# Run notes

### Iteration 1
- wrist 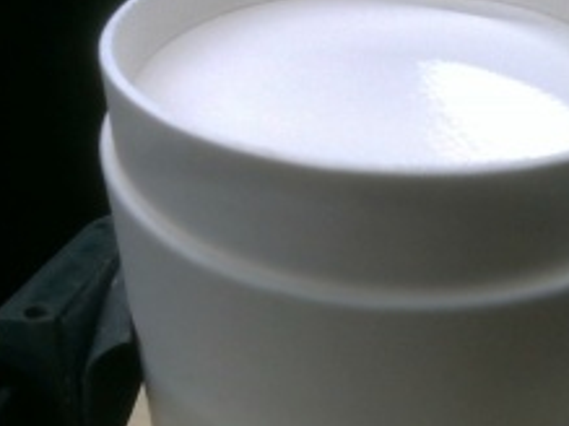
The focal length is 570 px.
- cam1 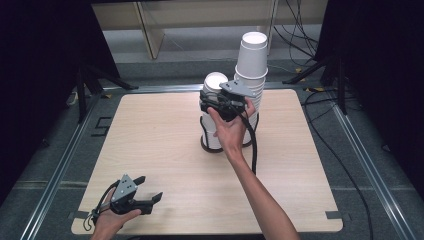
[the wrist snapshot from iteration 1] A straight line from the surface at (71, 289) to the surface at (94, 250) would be 0.01 m long.

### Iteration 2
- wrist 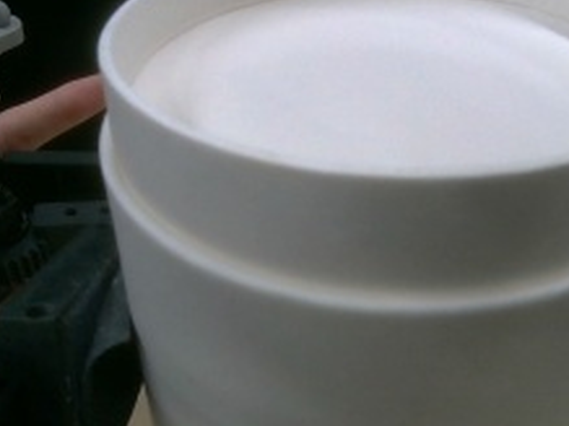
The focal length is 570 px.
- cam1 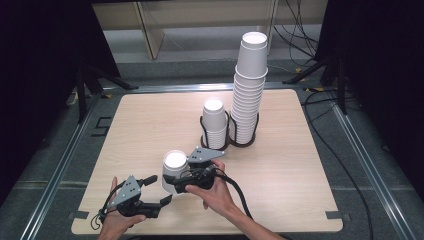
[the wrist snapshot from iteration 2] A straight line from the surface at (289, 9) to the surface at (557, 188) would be 0.05 m long.
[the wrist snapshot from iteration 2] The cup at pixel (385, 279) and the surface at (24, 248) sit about 0.16 m from each other.
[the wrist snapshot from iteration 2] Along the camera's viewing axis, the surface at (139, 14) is 0.07 m out.
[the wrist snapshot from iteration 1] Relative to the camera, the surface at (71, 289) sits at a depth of 0.07 m.
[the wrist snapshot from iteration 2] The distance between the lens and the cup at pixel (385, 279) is 0.05 m.
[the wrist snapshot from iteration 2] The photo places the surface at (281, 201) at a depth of 0.04 m.
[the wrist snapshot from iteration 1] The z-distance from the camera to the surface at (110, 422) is 0.07 m.
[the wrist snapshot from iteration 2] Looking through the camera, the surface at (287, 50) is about 0.07 m away.
